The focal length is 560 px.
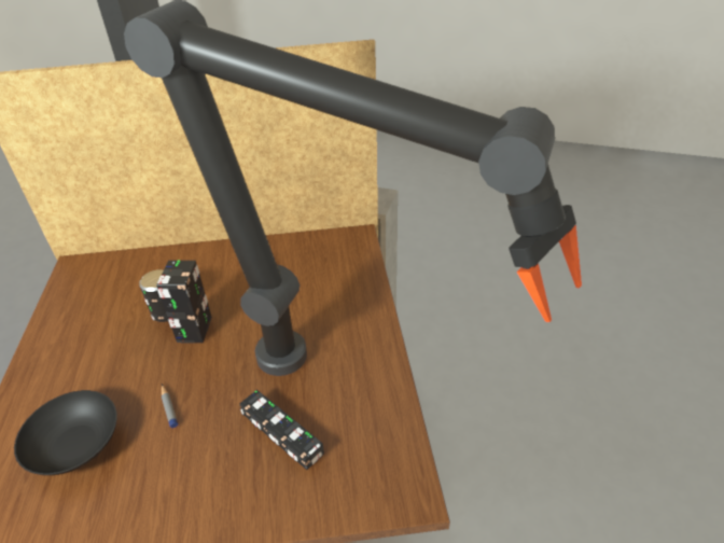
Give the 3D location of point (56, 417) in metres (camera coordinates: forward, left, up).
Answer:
(1.100, 0.616, -0.295)

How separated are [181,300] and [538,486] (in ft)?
4.706

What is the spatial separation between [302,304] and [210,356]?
25.3 centimetres

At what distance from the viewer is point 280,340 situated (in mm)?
1152

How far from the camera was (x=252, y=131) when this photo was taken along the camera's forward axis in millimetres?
1380

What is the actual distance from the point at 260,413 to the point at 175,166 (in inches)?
27.53

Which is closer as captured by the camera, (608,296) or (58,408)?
(58,408)

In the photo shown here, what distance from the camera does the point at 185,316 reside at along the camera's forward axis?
1214 millimetres

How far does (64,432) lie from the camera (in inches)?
42.90

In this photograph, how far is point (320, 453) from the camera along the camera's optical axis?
1032 mm

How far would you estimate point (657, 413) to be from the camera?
2.168 m

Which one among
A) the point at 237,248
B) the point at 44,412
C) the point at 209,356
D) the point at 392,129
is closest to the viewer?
the point at 392,129

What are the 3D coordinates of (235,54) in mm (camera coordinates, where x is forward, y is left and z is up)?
(777, 179, 306)

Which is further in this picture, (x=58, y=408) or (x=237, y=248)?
(x=58, y=408)

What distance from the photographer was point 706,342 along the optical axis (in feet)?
7.992

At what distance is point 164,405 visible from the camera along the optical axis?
112.4 centimetres

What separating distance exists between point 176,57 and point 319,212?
0.798 meters
